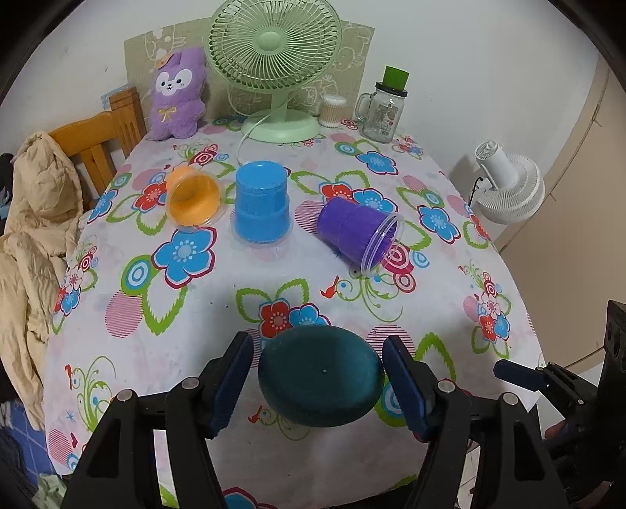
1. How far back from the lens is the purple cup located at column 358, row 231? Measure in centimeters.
It's about 23.1 cm away.
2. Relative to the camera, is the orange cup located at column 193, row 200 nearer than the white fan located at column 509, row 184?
Yes.
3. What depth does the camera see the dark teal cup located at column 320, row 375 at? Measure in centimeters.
About 10.4 cm from the camera.
